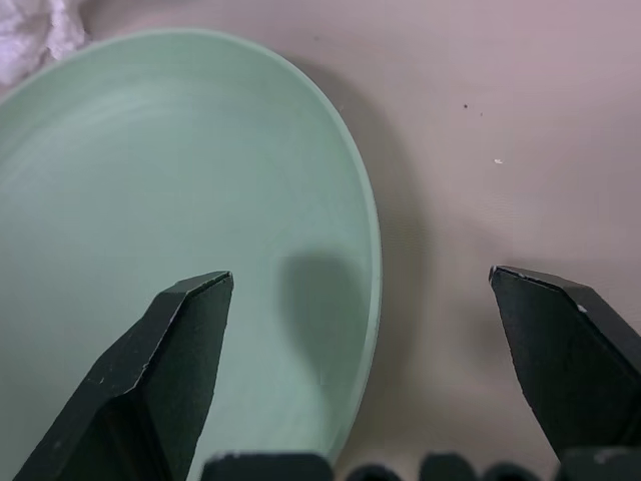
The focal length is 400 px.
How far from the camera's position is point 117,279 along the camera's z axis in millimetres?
146

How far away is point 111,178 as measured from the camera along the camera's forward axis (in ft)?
0.53

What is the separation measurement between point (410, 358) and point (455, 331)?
0.01 meters

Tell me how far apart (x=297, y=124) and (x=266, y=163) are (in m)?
0.02

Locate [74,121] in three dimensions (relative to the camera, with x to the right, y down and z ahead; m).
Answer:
(-0.106, -0.052, 0.172)

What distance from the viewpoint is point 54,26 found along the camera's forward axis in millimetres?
186

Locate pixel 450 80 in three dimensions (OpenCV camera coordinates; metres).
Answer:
(0.046, -0.055, 0.134)

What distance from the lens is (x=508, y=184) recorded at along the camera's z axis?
4.71 inches

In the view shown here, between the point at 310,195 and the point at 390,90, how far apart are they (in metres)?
0.05

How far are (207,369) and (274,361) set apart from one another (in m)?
0.04

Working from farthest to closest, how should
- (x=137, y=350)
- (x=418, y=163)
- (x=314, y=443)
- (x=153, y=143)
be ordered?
(x=153, y=143), (x=418, y=163), (x=314, y=443), (x=137, y=350)

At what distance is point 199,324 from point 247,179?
0.236 feet

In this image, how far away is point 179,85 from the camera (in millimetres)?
158

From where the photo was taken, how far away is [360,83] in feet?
0.47

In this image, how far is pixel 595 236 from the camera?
0.11 m

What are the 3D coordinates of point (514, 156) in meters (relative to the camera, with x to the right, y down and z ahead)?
(0.062, -0.026, 0.122)

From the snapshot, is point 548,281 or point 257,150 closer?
point 548,281

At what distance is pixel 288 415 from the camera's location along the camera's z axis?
111 mm

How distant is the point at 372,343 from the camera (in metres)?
0.10

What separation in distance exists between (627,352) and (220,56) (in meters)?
0.14

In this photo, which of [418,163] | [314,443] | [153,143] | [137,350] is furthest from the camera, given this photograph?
[153,143]

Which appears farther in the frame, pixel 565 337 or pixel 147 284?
pixel 147 284
